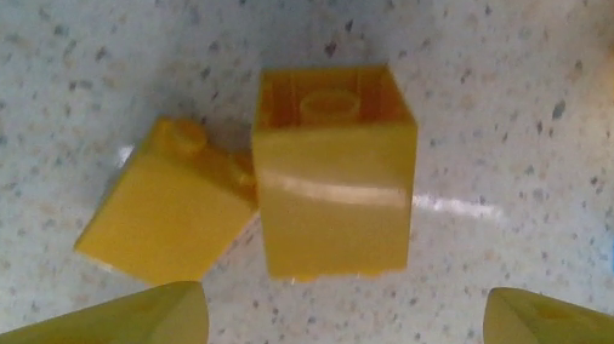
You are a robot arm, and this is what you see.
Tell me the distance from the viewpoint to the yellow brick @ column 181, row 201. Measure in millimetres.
113 mm

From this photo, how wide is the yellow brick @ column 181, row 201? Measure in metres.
0.031 m

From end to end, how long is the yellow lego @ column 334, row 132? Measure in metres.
0.047 m

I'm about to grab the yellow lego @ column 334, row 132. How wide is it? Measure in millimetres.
31 mm

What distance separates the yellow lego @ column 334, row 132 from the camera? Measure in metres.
0.089 m

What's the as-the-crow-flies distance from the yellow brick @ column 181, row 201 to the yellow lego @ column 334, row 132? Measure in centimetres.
4.6 cm

